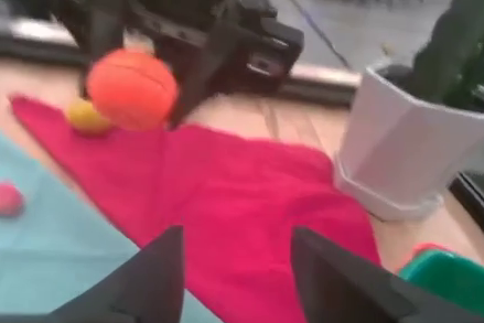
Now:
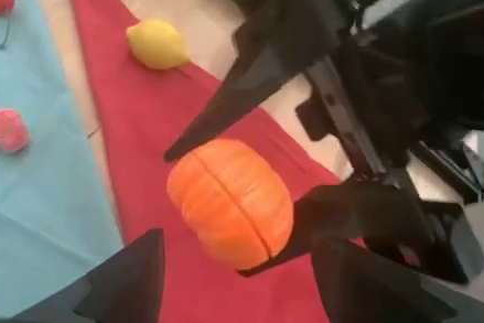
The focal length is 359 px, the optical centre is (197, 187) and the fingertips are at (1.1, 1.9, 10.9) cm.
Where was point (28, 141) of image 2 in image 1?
[23, 199]
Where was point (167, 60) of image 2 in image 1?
[103, 122]
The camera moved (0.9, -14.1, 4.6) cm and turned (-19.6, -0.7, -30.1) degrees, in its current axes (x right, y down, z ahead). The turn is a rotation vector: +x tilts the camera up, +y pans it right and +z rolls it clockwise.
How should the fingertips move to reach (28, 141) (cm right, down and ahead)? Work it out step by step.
Match in image 1: (23, 199)
Lens distortion: small
With the camera's turn undone = (23, 199) rotated by (19.6, 0.7, 30.1) degrees = (65, -20)
Parallax in y = -20 - 141 = -161 px
Pixels from centre = -20 - 187 = -207 px
Depth = (focal length * move down - pixels from centre * move ahead) / parallax = (359 * (-14.1) - (-207) * 4.6) / (-161) = (-5061.9 - (-952.2)) / (-161) = -4109.7 / (-161) = 25.5 cm
Right of the camera = (x - centre x) * depth / focal length = (28 - 197) * 25.5 / 359 = -12.0 cm
Down from the camera = (y - centre y) * depth / focal length = (141 - 187) * 25.5 / 359 = -3.3 cm
Offset = (right, down, depth) - fingertips = (-12.0, -3.3, 25.5) - (1.1, 1.9, 10.9) = (-13.1, -5.2, 14.6) cm
Is that point where the fingertips would close? no
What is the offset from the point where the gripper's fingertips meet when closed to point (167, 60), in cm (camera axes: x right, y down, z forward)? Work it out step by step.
Match in image 1: (103, 122)
Lens distortion: small
With the camera's turn undone = (103, 122) rotated by (19.6, 0.7, 30.1) degrees = (180, -59)
Parallax in y = -59 - 60 = -119 px
Pixels from centre = -59 - 187 = -246 px
Depth = (focal length * move down - pixels from centre * move ahead) / parallax = (359 * (-14.1) - (-246) * 4.6) / (-119) = (-5061.9 - (-1131.6)) / (-119) = -3930.3 / (-119) = 33.0 cm
Right of the camera = (x - centre x) * depth / focal length = (167 - 197) * 33.0 / 359 = -2.8 cm
Down from the camera = (y - centre y) * depth / focal length = (60 - 187) * 33.0 / 359 = -11.7 cm
Offset = (right, down, depth) - fingertips = (-2.8, -11.7, 33.0) - (1.1, 1.9, 10.9) = (-3.9, -13.6, 22.1) cm
Is that point where the fingertips would close? no
